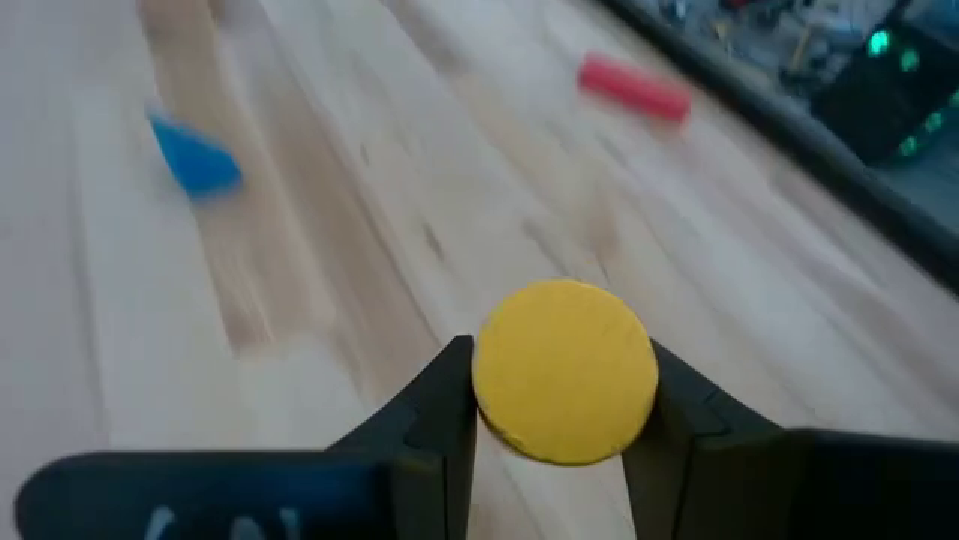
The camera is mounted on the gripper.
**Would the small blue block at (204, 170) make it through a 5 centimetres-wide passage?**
yep

